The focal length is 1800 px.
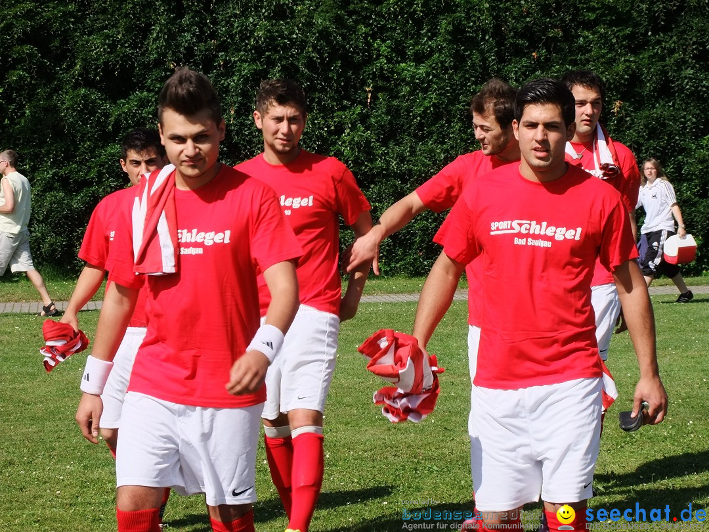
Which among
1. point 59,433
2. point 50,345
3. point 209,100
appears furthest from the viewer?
point 59,433

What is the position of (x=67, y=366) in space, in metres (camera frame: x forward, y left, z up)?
(21.09, 3.36, -1.18)

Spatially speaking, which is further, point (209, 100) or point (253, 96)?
point (253, 96)

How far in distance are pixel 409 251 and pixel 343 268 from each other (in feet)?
88.5

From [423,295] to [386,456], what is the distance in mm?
5476

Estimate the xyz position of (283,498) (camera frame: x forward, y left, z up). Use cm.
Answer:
(1073, 42, -138)

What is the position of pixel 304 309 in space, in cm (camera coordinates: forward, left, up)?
(1070, 30, -26)

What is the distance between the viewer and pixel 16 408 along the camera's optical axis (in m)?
17.2

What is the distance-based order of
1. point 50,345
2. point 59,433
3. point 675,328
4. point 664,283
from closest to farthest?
point 50,345 < point 59,433 < point 675,328 < point 664,283

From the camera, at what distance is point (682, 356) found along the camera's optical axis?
2127 centimetres

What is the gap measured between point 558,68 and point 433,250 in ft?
15.5

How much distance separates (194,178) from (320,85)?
1170 inches

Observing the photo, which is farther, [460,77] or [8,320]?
[460,77]

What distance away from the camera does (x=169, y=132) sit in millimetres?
7602

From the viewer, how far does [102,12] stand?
38.0 metres

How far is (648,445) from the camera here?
14258 millimetres

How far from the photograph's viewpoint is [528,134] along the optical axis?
8.05 meters

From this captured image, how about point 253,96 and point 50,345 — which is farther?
point 253,96

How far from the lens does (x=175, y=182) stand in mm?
7871

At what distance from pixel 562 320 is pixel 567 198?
0.55m

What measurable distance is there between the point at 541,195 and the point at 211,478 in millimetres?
1919

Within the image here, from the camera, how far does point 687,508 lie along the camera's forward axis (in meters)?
11.2

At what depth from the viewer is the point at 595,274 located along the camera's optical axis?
1174 cm
